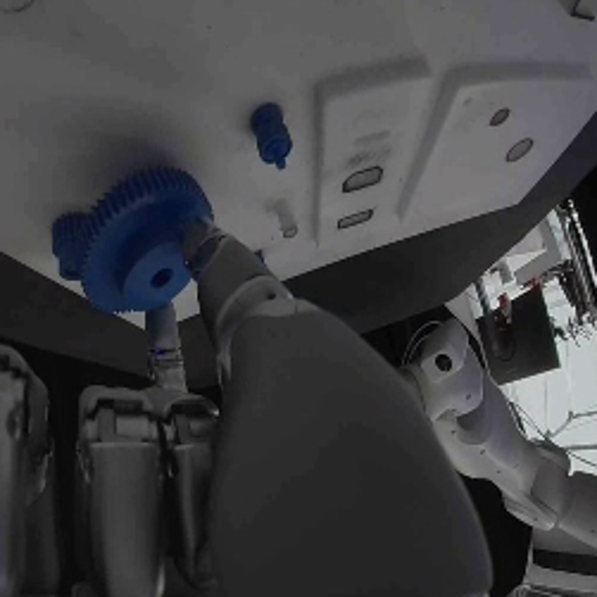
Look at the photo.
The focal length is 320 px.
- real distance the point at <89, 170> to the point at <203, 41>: 2.5 in
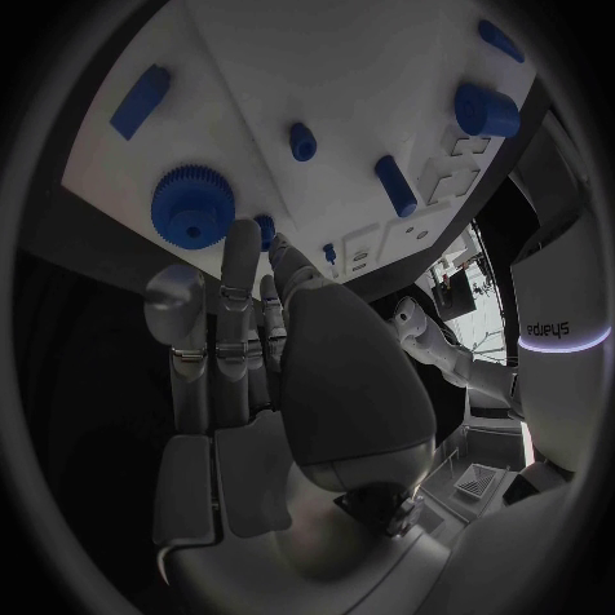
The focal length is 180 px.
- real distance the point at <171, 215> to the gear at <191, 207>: 0.7 in
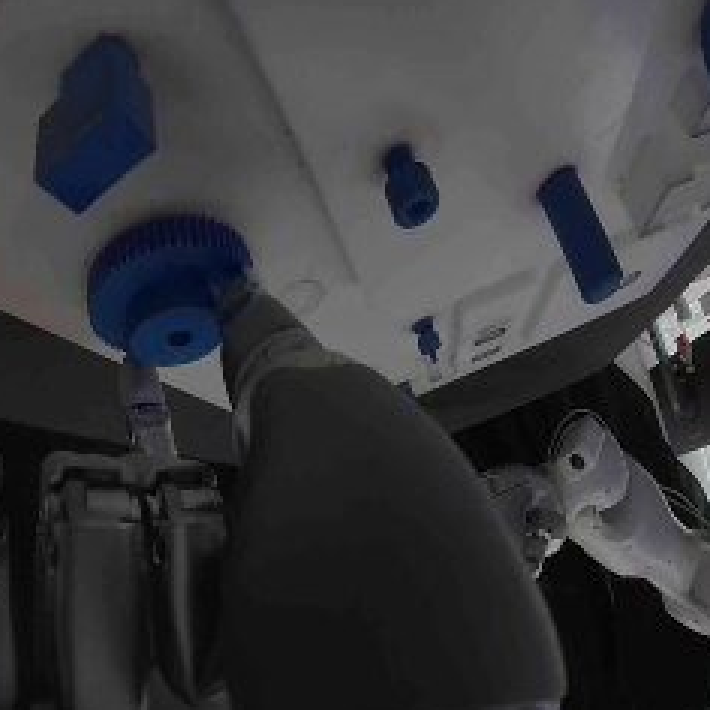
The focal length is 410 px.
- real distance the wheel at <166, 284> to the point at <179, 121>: 1.7 in
